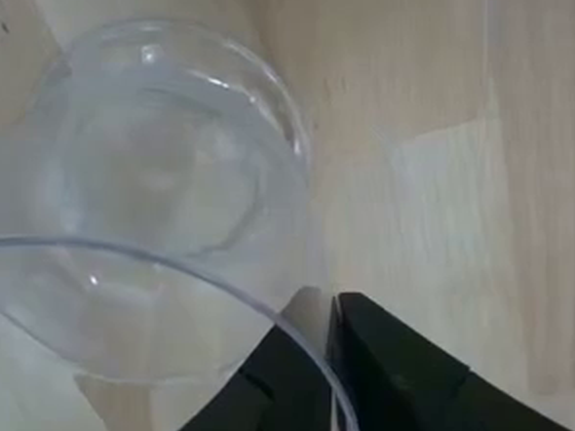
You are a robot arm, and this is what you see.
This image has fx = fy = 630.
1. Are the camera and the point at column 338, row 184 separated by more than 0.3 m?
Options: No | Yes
No
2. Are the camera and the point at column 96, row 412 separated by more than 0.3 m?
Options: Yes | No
No
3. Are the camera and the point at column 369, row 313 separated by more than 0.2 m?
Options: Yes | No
No
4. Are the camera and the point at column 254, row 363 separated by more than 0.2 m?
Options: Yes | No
No
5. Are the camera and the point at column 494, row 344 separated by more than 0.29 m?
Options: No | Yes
No
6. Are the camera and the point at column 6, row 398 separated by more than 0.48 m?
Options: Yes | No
No
